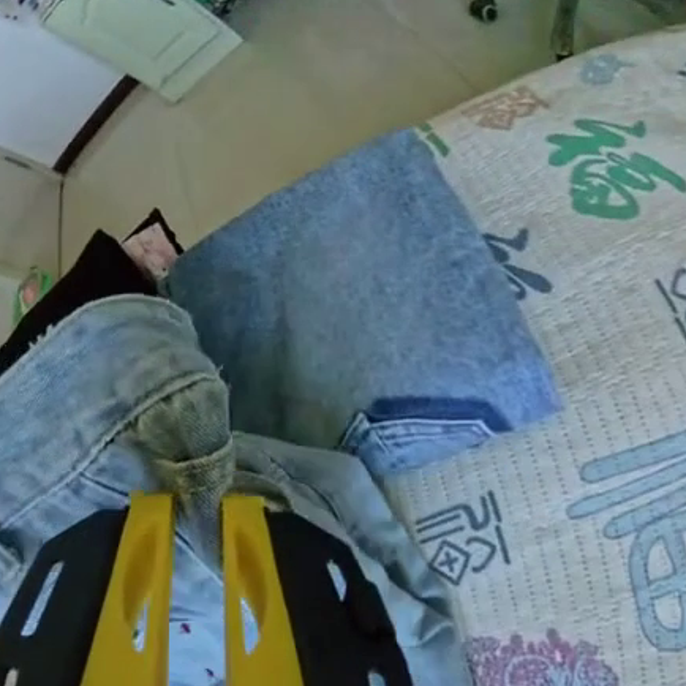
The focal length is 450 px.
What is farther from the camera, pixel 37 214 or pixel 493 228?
pixel 37 214

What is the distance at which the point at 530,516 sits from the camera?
0.299 m

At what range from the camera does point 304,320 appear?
38.6cm

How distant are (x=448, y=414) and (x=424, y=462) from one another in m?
0.049

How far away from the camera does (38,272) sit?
1585mm

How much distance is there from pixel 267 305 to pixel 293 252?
54 millimetres

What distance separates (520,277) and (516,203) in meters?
0.073

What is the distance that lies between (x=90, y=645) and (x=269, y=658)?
0.032m

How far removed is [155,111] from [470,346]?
218.4cm

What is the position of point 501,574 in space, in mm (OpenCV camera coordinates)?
(123, 151, 290)

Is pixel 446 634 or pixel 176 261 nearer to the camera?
pixel 446 634

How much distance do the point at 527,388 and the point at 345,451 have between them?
136 millimetres

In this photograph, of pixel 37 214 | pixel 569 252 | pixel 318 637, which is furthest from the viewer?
pixel 37 214

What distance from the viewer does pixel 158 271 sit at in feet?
1.463

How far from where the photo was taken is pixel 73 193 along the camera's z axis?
7.107ft

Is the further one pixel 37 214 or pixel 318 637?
pixel 37 214

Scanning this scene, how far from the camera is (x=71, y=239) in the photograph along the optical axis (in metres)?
1.981

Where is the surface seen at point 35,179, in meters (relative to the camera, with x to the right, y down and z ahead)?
(-1.574, -1.054, 2.128)

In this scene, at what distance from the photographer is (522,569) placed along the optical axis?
286mm

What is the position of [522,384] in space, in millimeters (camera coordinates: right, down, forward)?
(113, 19, 282)

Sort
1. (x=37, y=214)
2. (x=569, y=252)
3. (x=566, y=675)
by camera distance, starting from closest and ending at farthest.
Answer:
(x=566, y=675)
(x=569, y=252)
(x=37, y=214)

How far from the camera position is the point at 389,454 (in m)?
0.324

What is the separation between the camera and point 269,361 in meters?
0.386
